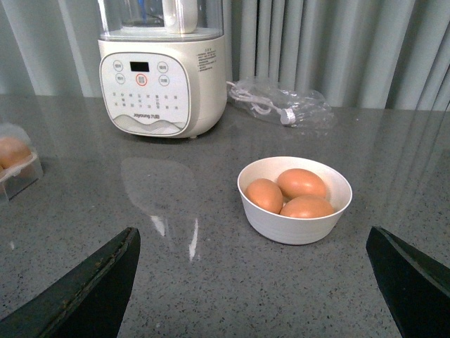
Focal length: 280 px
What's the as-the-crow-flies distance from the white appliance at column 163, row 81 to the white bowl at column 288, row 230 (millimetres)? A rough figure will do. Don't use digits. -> Two hundred ninety-one millimetres
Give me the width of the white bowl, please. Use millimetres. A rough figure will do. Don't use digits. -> One hundred eight millimetres
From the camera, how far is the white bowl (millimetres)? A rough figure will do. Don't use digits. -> Two hundred sixty-one millimetres
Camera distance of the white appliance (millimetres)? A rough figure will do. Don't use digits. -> Four hundred nineteen millimetres
